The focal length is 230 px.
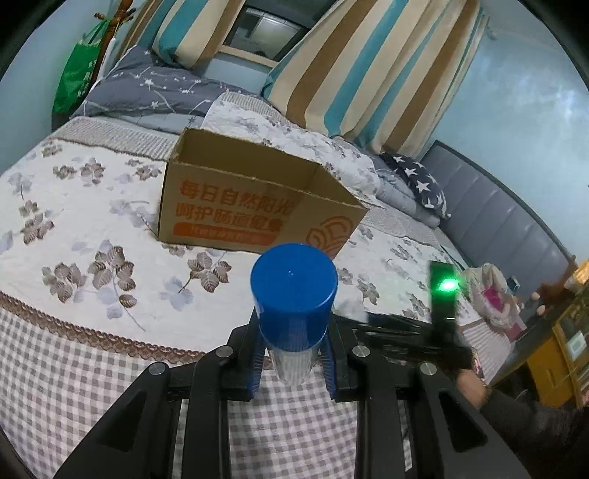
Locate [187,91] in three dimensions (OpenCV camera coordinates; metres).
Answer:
(-0.425, -0.655, 0.688)

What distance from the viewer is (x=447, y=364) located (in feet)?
0.517

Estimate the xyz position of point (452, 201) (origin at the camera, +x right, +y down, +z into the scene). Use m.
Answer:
(1.068, -0.331, 1.202)

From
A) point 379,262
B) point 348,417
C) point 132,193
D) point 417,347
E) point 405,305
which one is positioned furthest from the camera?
point 379,262

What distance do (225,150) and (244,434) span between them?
478mm

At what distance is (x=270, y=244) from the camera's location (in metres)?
0.361

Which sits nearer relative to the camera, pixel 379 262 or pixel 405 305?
pixel 405 305

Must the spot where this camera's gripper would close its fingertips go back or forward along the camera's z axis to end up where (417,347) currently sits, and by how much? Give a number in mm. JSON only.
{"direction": "forward", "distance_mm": 40}

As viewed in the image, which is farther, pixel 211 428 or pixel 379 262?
pixel 379 262

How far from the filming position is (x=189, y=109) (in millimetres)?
608

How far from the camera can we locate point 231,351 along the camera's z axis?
0.256 ft

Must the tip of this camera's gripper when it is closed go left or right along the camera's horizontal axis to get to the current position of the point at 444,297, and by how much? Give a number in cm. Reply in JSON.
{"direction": "right", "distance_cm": 14.7}

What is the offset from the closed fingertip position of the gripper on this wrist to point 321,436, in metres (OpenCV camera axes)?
(0.031, 0.158, 0.046)

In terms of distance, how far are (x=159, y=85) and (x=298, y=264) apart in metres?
0.968

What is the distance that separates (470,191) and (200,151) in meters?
1.522

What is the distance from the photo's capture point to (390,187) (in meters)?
1.045

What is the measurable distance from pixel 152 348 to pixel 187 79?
1067 mm

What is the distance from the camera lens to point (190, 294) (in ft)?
0.830

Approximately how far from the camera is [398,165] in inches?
48.64

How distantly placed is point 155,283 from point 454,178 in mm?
1694

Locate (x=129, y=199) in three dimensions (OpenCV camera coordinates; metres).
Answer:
(-0.276, -0.089, 0.309)

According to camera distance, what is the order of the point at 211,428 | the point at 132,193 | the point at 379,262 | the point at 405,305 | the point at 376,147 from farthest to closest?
the point at 376,147
the point at 379,262
the point at 405,305
the point at 132,193
the point at 211,428

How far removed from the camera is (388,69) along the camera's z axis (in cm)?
92.9

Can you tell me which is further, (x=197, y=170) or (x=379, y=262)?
(x=379, y=262)

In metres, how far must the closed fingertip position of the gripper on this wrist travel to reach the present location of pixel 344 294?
0.275

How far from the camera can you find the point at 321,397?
0.217 metres

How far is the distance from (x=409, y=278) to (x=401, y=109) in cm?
128.6
